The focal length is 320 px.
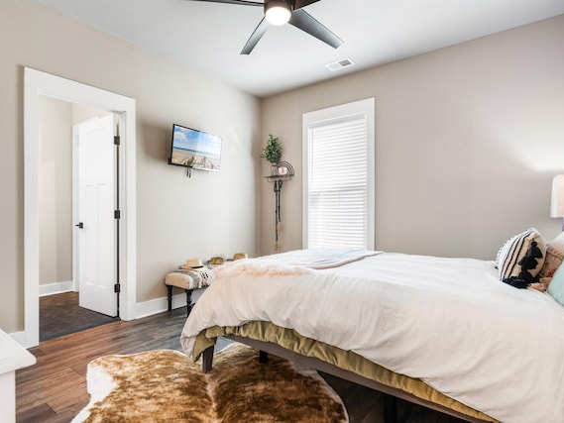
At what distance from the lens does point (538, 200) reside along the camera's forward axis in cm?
305

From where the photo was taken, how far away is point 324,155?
174 inches

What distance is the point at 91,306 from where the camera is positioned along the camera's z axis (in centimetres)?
363

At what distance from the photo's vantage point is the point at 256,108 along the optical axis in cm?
494

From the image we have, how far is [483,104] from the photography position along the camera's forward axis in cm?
332

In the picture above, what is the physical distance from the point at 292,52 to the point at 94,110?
271 cm

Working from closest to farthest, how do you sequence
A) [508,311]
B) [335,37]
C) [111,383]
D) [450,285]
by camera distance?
[508,311]
[450,285]
[111,383]
[335,37]

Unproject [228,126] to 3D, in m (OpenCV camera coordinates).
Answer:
(-0.75, -1.19, 4.45)

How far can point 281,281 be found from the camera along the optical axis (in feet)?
5.93

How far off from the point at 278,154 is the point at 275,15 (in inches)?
99.9

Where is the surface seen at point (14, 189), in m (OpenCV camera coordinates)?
(-2.16, -0.18, 2.49)

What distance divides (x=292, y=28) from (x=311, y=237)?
258 centimetres

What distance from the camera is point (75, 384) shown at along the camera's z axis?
2.01 meters

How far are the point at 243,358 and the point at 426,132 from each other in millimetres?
3008

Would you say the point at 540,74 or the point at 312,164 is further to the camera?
the point at 312,164

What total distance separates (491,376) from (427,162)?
276cm

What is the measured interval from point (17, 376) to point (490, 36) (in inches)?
195

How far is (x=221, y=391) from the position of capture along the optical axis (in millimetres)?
1920

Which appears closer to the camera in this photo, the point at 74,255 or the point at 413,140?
the point at 413,140

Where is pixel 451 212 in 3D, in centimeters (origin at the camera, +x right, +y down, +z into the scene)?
(179, 1, 348)

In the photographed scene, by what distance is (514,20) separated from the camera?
3046mm

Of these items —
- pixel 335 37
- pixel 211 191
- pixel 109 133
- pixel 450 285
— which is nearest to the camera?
pixel 450 285

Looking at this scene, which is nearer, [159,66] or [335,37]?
[335,37]
